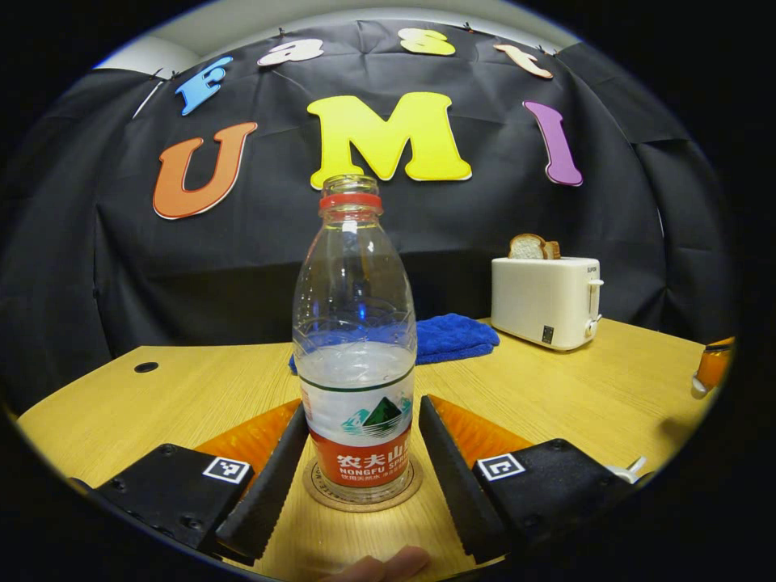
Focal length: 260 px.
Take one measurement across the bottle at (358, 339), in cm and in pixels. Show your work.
True size ≈ 5.2 cm
Edge pixels: (293, 339), (415, 339)
Size in pixels = 415 − 293 = 122 px
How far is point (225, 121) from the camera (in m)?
0.43
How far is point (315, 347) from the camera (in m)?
0.10
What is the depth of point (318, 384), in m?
0.10
